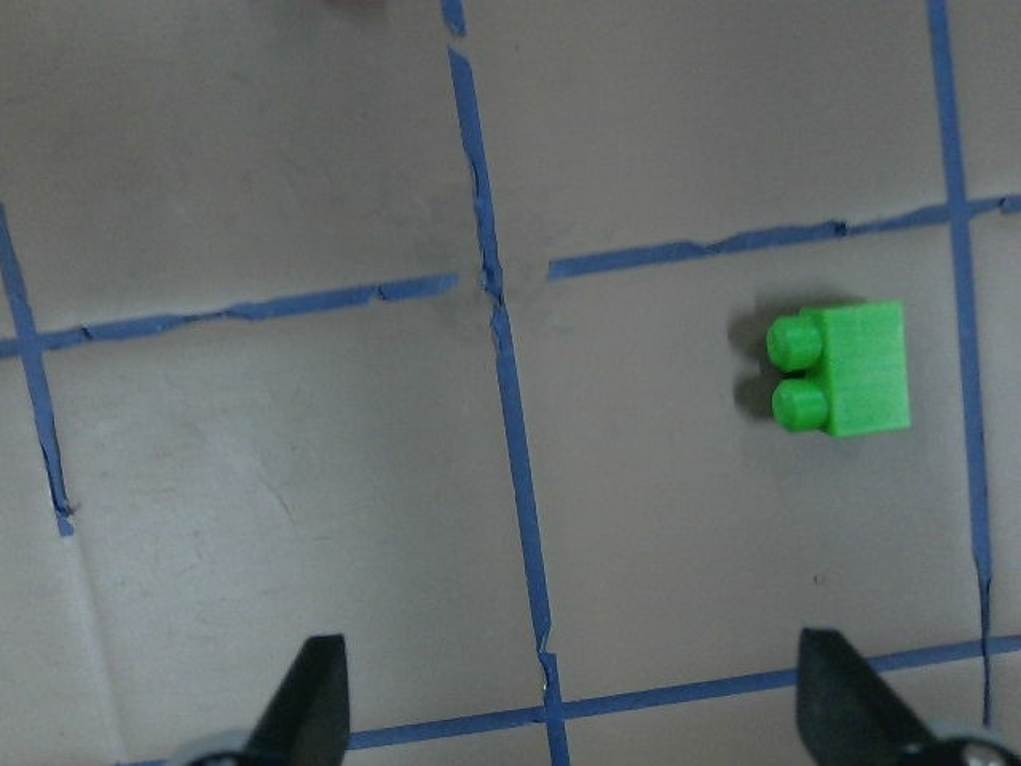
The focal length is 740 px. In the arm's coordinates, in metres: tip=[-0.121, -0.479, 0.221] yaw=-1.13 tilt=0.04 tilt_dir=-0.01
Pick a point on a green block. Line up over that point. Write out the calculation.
Green block: pixel (841, 355)
Going straight down, the gripper lands at: (529, 461)
Offset right in the image ~ 0.147 m
Offset up in the image ~ 0.054 m
Image right, in the arm's axes = (cos(yaw), sin(yaw)) = (cos(-1.13), sin(-1.13)) = (0.427, -0.904)
Image up, in the arm's axes = (-sin(yaw), cos(yaw)) = (0.904, 0.427)
Move = offset right * image right + offset up * image up = 0.147 * (0.427, -0.904) + 0.054 * (0.904, 0.427) = (0.112, -0.110) m
New position = tip + move = (-0.121, -0.479) + (0.112, -0.110) = (-0.009, -0.589) m
Distance to move = sqrt(0.112**2 + (-0.110)**2) = 0.157 m
Lined up already (within 0.02 m)? 0.157 >= 0.02, so no
